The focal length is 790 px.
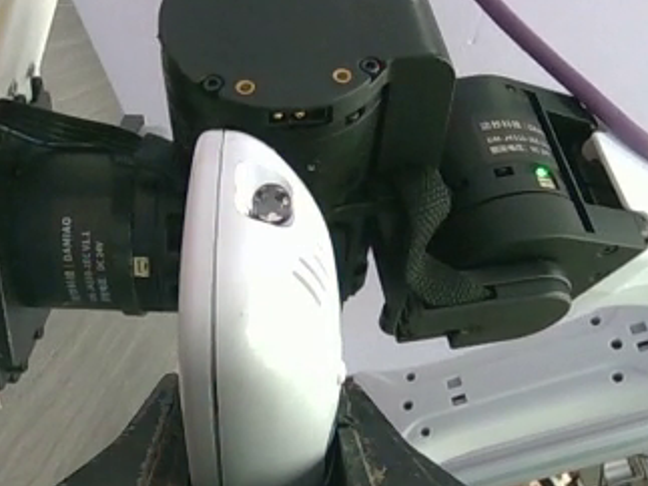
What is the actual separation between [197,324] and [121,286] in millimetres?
162

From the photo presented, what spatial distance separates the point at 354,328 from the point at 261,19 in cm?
64.6

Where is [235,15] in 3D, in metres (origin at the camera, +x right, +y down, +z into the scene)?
(-0.020, -0.051, 0.178)

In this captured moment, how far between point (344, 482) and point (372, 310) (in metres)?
0.705

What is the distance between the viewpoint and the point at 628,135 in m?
0.292

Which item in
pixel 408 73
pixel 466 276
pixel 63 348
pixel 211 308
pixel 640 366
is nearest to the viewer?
pixel 211 308

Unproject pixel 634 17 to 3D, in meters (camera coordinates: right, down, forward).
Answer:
(0.259, -0.188, 0.684)

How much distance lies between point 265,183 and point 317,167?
9.3 cm

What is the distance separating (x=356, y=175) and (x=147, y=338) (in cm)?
40.9

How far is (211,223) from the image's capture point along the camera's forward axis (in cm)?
9.1

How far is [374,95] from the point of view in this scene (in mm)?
182

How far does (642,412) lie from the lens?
433mm

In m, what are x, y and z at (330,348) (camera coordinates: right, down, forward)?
(0.001, 0.013, 0.097)

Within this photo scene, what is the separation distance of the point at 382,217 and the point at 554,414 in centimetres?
24.7

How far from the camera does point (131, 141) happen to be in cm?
24.5

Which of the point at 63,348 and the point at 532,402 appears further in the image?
the point at 63,348

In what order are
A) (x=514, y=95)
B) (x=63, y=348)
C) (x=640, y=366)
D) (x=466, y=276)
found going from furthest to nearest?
(x=63, y=348), (x=640, y=366), (x=514, y=95), (x=466, y=276)

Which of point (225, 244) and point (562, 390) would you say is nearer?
point (225, 244)

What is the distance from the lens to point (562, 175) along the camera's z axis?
0.872ft

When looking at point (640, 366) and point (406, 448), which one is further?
point (640, 366)

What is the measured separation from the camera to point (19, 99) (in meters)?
0.238

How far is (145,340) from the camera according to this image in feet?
1.895

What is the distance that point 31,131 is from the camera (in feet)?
0.770
